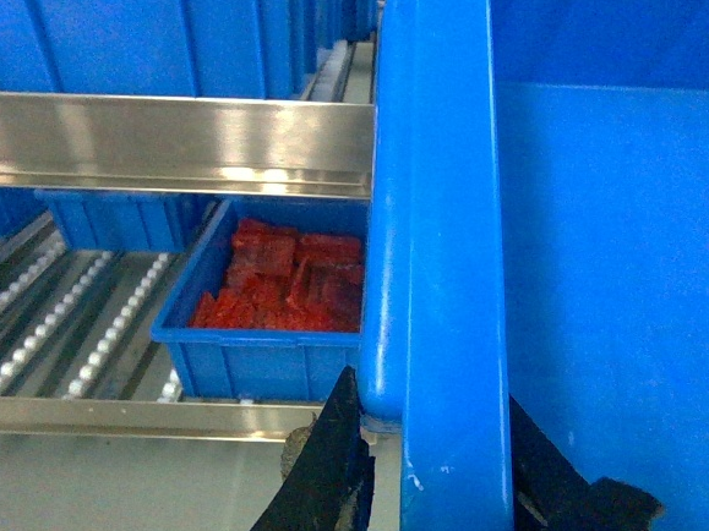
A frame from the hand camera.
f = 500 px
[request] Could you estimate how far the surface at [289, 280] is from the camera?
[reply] 40.1 inches.
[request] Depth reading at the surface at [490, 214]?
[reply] 3.1 inches.
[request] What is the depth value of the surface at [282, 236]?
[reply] 42.7 inches.
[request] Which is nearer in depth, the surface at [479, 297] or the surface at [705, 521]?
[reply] The surface at [479, 297].
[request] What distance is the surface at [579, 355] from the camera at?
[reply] 8.8 inches.
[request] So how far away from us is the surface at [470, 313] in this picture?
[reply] 2.8 inches.
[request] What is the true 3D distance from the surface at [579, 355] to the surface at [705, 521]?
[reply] 3.2 inches.
